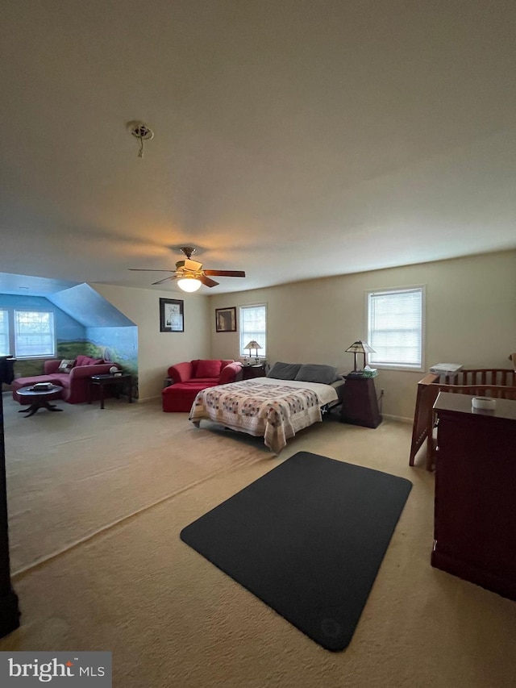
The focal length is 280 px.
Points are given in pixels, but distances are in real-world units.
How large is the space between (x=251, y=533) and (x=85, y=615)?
1.00 m

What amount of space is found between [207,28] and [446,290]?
4116 millimetres

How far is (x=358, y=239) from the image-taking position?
3006 millimetres

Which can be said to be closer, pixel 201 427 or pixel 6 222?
pixel 6 222

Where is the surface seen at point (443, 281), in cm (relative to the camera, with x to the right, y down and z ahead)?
(262, -88, 394)

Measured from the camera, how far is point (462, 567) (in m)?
1.61

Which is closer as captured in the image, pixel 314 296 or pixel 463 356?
pixel 463 356

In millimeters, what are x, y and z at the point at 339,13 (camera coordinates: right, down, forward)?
(266, -1073, 901)

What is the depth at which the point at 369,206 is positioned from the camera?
7.32 feet

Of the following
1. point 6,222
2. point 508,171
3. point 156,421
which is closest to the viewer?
point 508,171

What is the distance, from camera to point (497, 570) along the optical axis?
1521 mm

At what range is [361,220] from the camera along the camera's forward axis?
2516 mm

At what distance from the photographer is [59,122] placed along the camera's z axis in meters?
1.34

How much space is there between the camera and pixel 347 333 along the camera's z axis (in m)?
4.86

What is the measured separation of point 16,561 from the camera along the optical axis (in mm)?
1716

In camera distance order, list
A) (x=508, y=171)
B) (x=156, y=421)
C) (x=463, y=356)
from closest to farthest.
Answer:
(x=508, y=171), (x=463, y=356), (x=156, y=421)

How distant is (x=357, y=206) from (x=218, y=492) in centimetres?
271

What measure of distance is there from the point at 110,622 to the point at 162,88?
2.46 metres

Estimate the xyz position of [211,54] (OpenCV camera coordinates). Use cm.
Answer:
(-17, -107, 103)

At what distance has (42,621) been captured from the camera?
53.2 inches

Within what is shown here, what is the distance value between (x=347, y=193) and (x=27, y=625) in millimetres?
3099

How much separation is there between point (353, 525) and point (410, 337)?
122 inches
